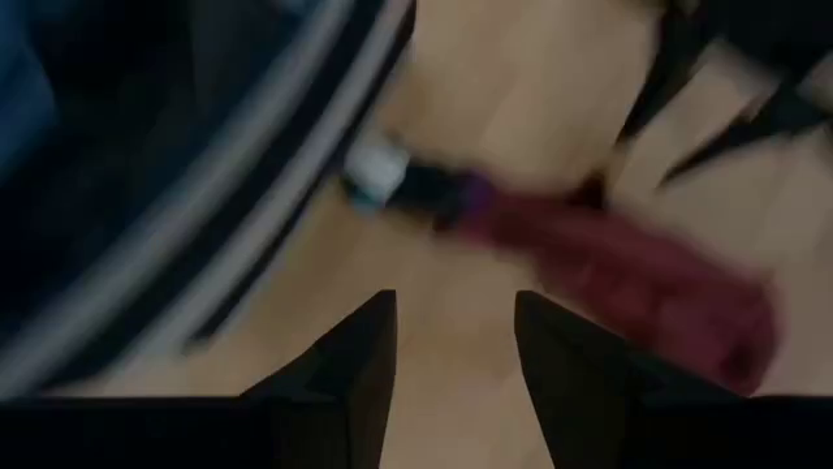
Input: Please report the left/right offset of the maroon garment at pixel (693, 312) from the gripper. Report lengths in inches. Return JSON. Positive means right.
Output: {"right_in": 7.6}
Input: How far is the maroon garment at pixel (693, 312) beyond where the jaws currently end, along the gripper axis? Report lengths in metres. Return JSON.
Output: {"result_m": 0.178}
